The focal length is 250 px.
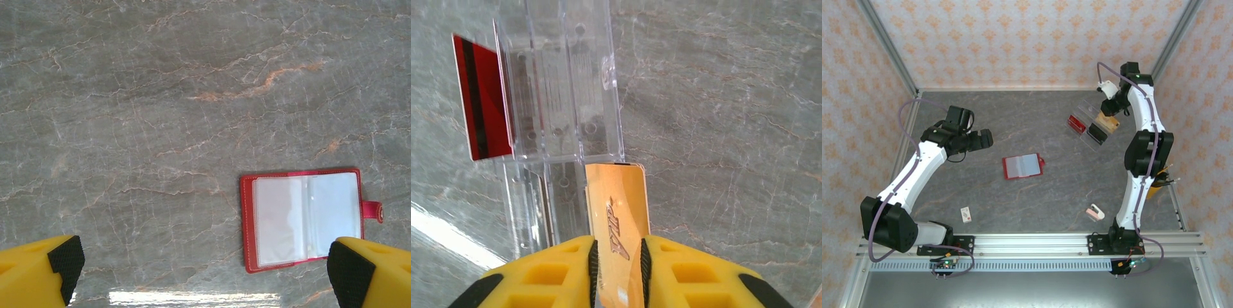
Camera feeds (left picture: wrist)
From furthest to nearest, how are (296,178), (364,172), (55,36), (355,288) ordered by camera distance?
(364,172)
(296,178)
(55,36)
(355,288)

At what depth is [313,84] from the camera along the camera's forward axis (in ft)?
1.001

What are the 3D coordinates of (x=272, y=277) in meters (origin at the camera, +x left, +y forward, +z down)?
(-0.079, 0.282, 0.138)

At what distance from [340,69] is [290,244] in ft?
0.734

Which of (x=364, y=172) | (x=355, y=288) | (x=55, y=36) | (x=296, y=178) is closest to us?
(x=355, y=288)

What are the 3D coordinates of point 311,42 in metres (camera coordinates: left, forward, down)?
(-0.133, 0.307, -0.137)

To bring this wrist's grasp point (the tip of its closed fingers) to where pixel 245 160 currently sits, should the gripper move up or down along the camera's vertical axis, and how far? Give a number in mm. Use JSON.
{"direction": "up", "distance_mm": 28}

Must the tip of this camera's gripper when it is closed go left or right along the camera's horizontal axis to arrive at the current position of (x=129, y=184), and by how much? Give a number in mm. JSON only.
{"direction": "left", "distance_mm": 73}

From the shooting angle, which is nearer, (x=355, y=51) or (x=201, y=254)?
(x=201, y=254)

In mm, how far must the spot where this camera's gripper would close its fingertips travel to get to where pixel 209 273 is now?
194

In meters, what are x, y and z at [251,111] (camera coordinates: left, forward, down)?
(-0.055, 0.285, -0.049)

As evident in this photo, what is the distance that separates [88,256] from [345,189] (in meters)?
0.291

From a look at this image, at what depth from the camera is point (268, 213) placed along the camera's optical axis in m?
0.275

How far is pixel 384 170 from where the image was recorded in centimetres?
32.4

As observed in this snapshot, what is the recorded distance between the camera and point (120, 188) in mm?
249

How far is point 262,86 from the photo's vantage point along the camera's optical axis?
0.950 feet

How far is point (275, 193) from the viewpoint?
0.913 feet

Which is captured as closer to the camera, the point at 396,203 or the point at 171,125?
the point at 171,125

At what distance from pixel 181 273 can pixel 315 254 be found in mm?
154

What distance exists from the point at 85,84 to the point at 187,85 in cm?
10.1

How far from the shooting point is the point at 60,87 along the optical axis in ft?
0.789

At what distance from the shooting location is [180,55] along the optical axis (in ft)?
0.882

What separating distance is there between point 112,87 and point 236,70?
13.5 centimetres

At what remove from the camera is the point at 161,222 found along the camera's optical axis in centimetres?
25.7

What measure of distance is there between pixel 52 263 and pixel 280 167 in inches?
9.96

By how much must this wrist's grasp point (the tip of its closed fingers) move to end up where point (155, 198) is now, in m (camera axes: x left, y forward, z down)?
(0.049, 0.163, 0.010)

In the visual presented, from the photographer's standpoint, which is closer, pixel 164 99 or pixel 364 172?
pixel 164 99
